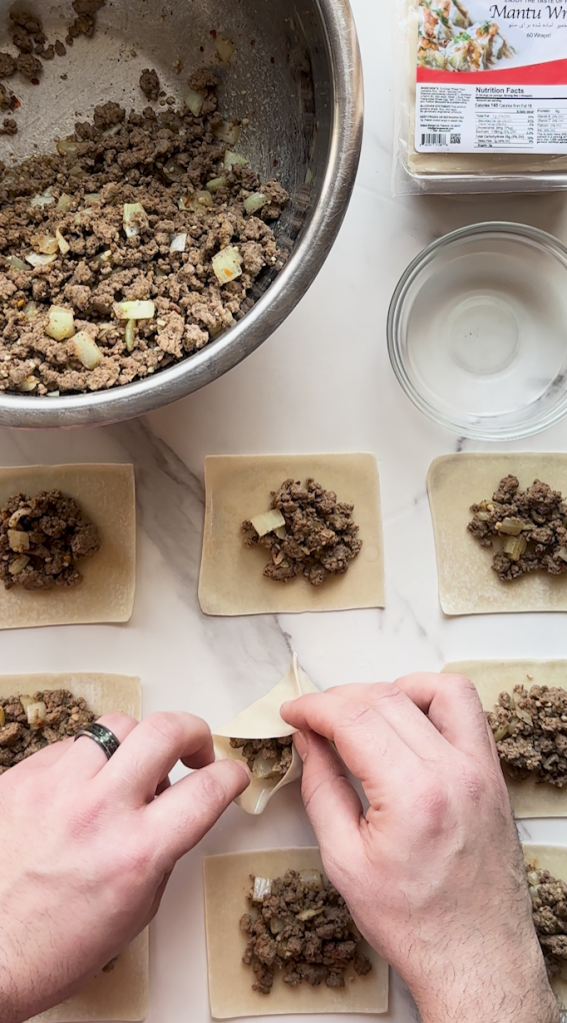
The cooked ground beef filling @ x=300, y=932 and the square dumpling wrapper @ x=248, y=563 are 17.2 centimeters apart.
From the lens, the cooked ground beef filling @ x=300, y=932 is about 51.5 centimeters away.
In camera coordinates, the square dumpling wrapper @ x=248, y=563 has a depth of 52.9 centimeters.
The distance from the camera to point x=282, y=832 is 53.0 centimeters.
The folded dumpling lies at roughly 51.8 centimeters from the camera.
